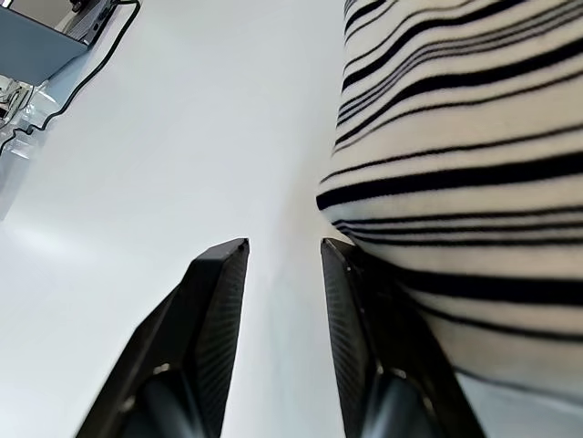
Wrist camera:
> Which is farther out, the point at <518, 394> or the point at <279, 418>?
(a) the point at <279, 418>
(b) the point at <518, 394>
(a)
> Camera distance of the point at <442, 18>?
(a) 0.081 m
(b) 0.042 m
(a)
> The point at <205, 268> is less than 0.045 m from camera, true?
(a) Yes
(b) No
(b)
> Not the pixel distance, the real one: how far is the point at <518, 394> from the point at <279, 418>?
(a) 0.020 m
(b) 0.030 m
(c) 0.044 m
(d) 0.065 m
(d)
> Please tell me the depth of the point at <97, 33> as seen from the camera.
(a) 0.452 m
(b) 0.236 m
(a)
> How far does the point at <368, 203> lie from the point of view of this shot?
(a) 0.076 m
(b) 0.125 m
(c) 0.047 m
(a)
